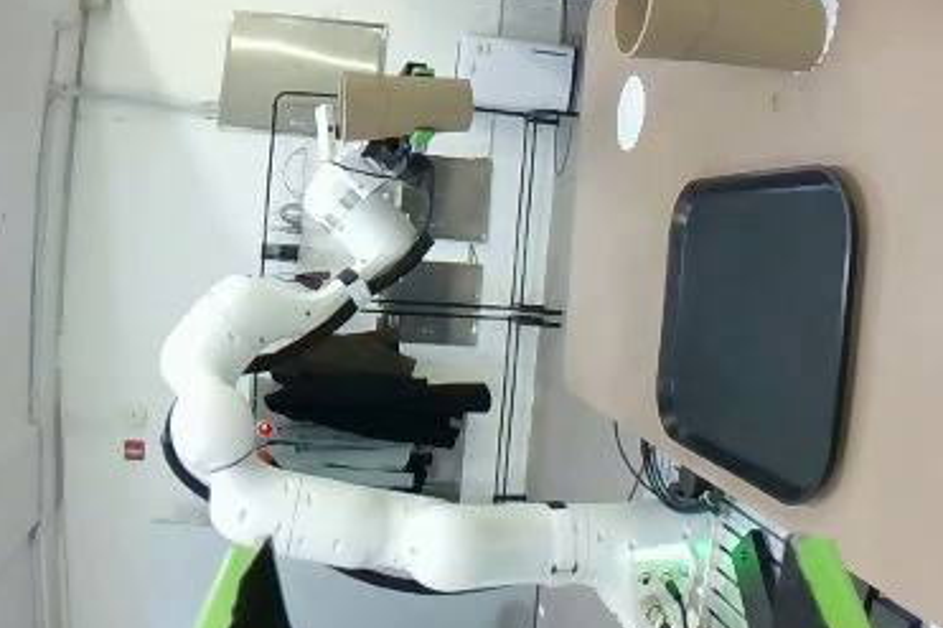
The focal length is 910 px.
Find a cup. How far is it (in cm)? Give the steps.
Location: (382, 108)
Edges: (339, 106), (471, 106)
Size in the image = 471 − 339 = 132 px
Actual size ≈ 16.6 cm
Distance from the camera = focal length × actual size ÷ size in the image = 910 × 16.6 ÷ 132 = 114.4 cm
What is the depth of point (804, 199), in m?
0.705
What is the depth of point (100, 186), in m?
4.508
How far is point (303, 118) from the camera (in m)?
4.583
